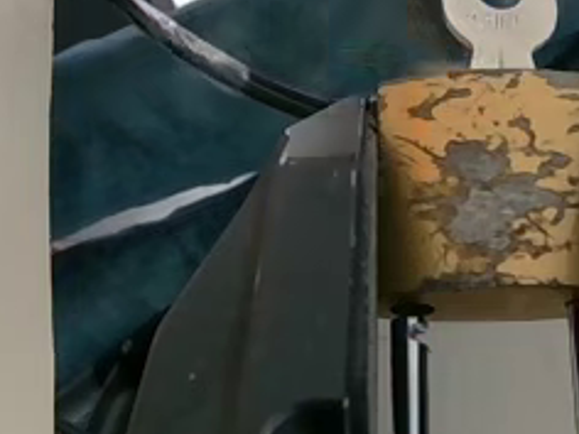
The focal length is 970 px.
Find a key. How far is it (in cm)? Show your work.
Pixel: (491, 18)
Opposite edges: (445, 13), (555, 13)
Size in pixels = 555 − 445 = 110 px
Real size ≈ 1.3 cm
Distance from the camera = focal length × real size / size in pixels = 970 × 1.3 / 110 = 11.5 cm
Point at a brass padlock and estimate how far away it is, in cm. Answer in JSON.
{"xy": [486, 182], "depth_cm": 9.2}
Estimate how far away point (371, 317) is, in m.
0.067
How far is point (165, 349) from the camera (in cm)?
6.6
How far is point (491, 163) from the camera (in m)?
0.092
